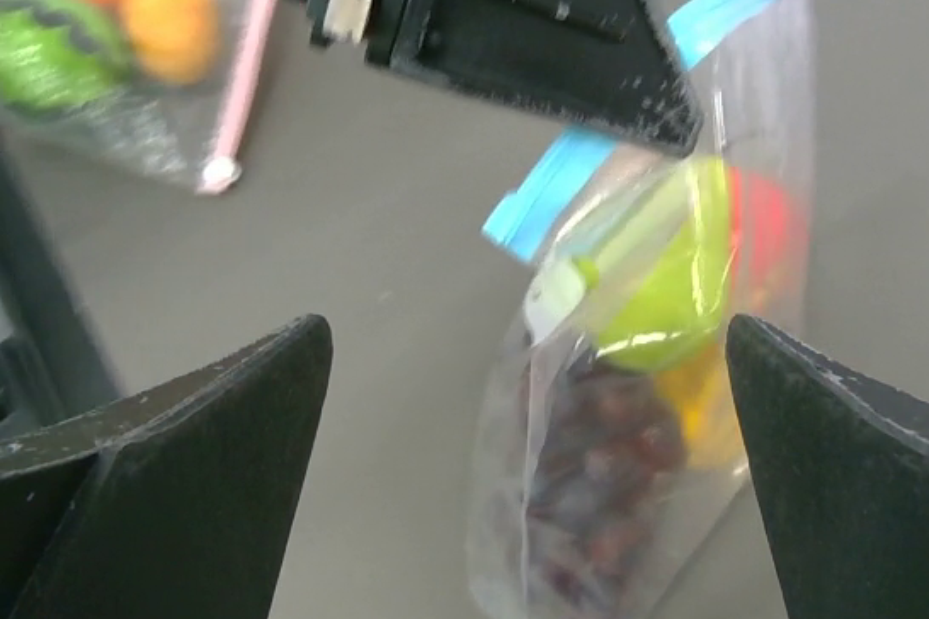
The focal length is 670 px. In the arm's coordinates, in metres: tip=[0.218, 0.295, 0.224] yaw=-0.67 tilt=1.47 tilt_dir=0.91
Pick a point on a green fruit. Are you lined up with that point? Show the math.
Green fruit: at (65, 60)
Spot straight below the gripper: (536, 525)
Gap right in the picture ≈ -0.293 m
Gap up in the picture ≈ 0.252 m
Picture right, in the arm's axes = (cos(yaw), sin(yaw)) = (cos(-0.67), sin(-0.67)) = (0.784, -0.621)
Picture up, in the arm's axes = (-sin(yaw), cos(yaw)) = (0.621, 0.784)
Move = gap right · picture right + gap up · picture up = -0.293 · (0.784, -0.621) + 0.252 · (0.621, 0.784) = (-0.073, 0.380) m
Goal = tip + move = (0.218, 0.295) + (-0.073, 0.380) = (0.145, 0.675) m
Length of the move = √((-0.073)² + 0.380²) = 0.387 m
Lined up (within 0.02 m)? 0.387 ≥ 0.02, so no
